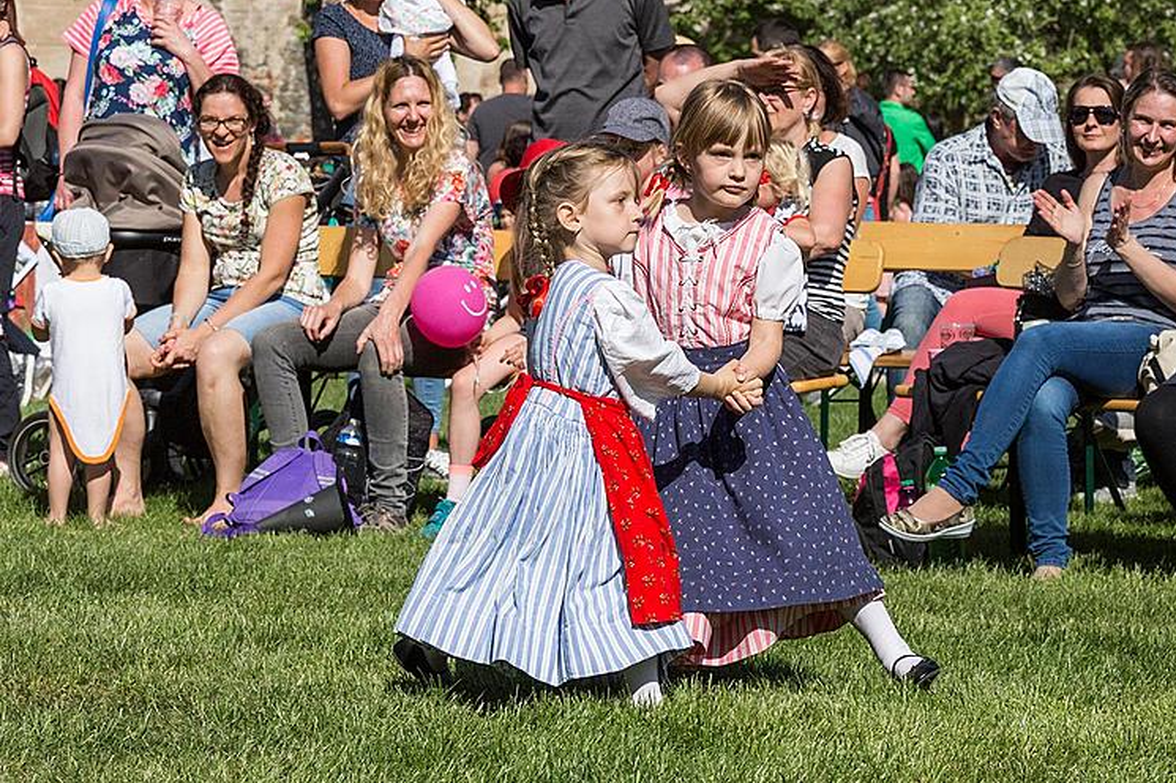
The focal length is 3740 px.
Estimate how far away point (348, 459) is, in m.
14.760
